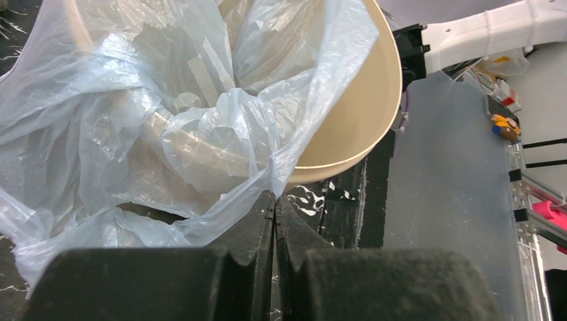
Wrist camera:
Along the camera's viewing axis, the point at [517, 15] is 39.9 centimetres out.
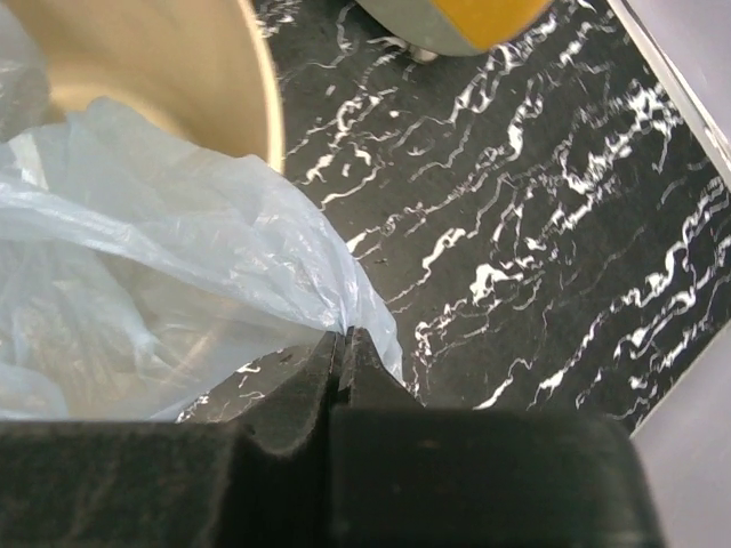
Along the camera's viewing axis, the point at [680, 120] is 52.0 centimetres out.
